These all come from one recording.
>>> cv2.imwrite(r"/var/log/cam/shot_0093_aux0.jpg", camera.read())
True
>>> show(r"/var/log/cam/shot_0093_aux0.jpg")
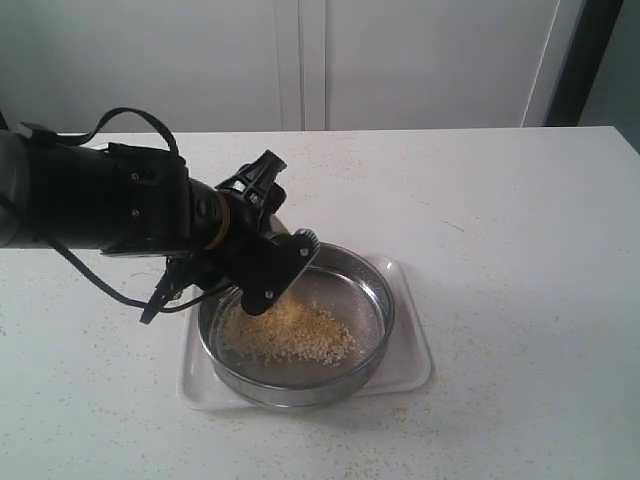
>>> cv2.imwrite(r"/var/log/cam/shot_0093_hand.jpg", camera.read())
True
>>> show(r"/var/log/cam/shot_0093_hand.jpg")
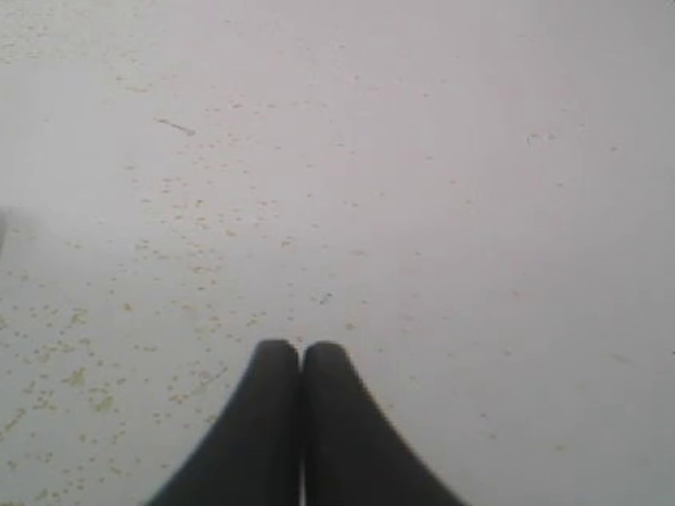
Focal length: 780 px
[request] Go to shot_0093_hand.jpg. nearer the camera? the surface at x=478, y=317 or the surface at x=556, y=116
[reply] the surface at x=478, y=317
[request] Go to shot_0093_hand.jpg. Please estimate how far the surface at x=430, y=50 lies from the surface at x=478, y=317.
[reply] 24.5 centimetres
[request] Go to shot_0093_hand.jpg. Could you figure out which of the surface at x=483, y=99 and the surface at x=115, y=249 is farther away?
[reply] the surface at x=483, y=99
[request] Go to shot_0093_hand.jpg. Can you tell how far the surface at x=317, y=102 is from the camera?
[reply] 49.2 centimetres
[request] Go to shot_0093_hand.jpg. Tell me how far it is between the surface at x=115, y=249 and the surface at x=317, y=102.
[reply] 16.6 centimetres
